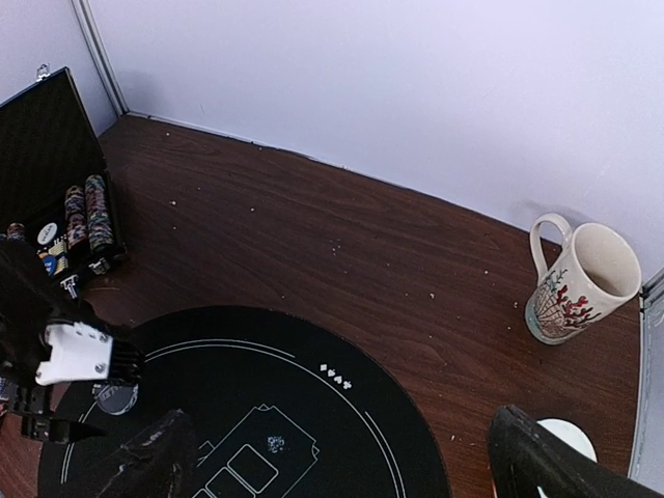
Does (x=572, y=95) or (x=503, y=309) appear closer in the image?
(x=572, y=95)

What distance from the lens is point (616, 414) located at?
12.03 inches

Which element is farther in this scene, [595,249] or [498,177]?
[498,177]

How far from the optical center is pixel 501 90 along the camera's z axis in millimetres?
358

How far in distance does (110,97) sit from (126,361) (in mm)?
755

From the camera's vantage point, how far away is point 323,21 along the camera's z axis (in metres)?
0.39

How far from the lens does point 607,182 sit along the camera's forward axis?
36.0cm

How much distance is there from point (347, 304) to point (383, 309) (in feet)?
0.14

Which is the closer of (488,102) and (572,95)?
(572,95)

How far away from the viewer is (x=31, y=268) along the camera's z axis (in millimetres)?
168

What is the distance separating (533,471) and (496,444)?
2.1cm

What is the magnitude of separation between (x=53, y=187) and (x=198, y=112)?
0.32 m

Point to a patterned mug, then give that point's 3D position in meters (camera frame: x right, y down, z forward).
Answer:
(577, 270), at (0.228, 0.023, 0.280)

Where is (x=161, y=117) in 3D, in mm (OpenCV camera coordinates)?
(-398, -291, 700)

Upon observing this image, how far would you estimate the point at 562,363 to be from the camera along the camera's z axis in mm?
355

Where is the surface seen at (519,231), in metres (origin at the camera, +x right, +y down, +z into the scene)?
(0.272, -0.021, 0.477)

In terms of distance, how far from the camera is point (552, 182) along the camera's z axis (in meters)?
0.41

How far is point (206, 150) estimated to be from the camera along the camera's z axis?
23.53 inches
